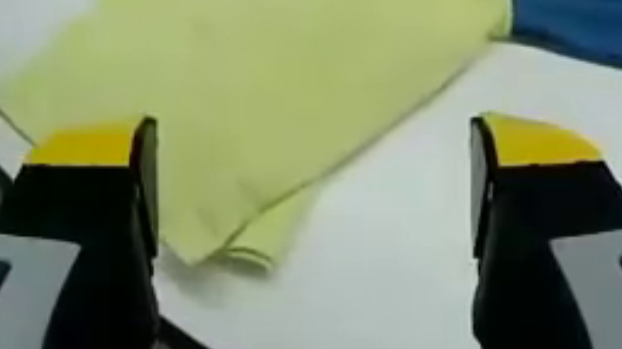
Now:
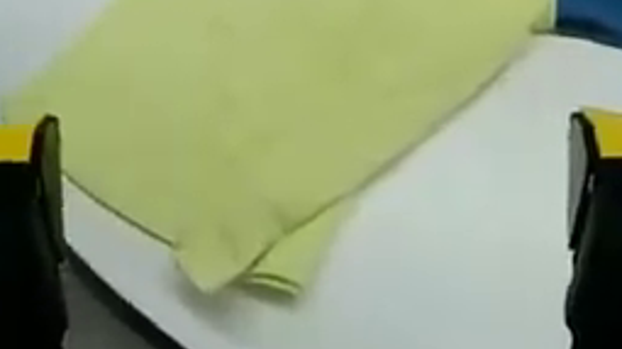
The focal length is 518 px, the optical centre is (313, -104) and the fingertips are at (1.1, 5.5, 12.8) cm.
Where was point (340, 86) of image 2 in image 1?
[310, 82]
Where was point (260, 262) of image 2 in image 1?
[236, 238]
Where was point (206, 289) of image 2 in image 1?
[188, 262]
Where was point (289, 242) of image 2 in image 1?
[262, 220]
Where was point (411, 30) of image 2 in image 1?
[377, 33]
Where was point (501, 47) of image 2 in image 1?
[459, 52]
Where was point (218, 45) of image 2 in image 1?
[197, 42]
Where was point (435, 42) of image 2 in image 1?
[399, 45]
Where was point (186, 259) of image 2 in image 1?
[170, 235]
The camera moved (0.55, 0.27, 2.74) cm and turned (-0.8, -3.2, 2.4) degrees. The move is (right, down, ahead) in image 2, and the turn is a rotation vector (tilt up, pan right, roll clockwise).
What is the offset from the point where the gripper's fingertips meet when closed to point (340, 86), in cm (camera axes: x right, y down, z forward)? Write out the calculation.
In image 1: (310, 82)
Lens distortion: small
Corrected for the turn = (310, 82) rotated by (0.8, 3.2, -2.4) degrees = (347, 74)
Disparity in y = 74 - 86 = -12 px
Pixels from centre = 74 - (-104) = 178 px
Depth = (focal length * move down - pixels from centre * move ahead) / disparity = (518 * 0.27 - 178 * 2.74) / (-12) = (139.86 - 487.72) / (-12) = -347.86 / (-12) = 29.0 cm
Right of the camera ≈ 1.6 cm
Down from the camera ≈ 11.2 cm
Offset = (right, down, depth) - fingertips = (1.6, 11.2, 29.0) - (1.1, 5.5, 12.8) = (0.5, 5.7, 16.2) cm
If I closed now, would that point be between the fingertips? no
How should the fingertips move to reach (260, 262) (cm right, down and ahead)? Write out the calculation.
In image 1: (236, 238)
Lens distortion: too large to triangulate
Depth ≈ 19.3 cm
Right of the camera ≈ -2.4 cm
Down from the camera ≈ 16.7 cm
Offset = (right, down, depth) - fingertips = (-2.4, 16.7, 19.3) - (1.1, 5.5, 12.8) = (-3.5, 11.2, 6.5) cm
If I closed now, would that point be between the fingertips? no
